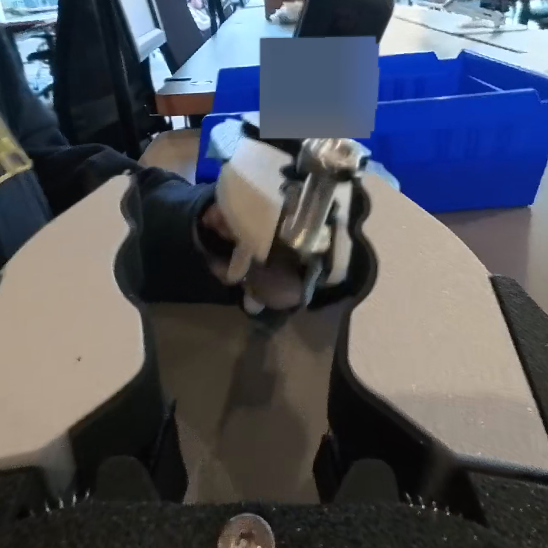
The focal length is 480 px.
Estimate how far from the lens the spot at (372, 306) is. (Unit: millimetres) 84 mm
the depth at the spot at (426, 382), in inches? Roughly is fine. 3 in
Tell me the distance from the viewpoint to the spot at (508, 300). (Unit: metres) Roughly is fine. 0.09 m
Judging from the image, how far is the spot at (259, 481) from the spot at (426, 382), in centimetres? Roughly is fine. 16 cm
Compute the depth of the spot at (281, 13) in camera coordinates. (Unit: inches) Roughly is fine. 59 in
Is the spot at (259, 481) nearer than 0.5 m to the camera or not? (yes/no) yes
